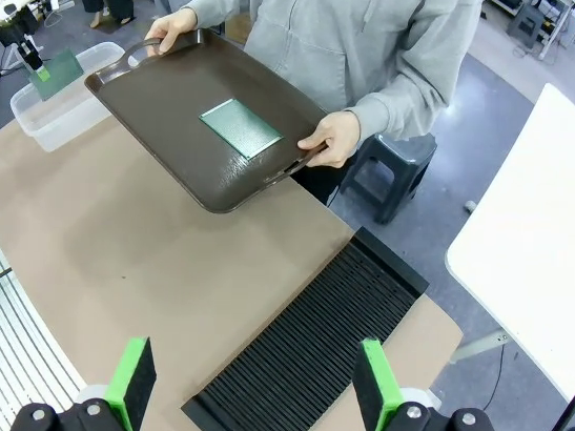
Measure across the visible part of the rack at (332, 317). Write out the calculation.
Real size ≈ 18.0 cm
Edge pixels: (275, 317), (345, 388)
Apparent size = √((345 - 275)² + (388 - 317)²) = 100 px
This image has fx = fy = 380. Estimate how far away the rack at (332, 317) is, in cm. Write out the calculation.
Depth = focal length · real size / apparent size = 380 · 18.0 / 100 = 68.4 cm
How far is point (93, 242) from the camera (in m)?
0.74
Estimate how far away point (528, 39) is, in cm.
272.7
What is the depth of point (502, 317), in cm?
67.8
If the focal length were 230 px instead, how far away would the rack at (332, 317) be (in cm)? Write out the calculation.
Depth = focal length · real size / apparent size = 230 · 18.0 / 100 = 41.4 cm
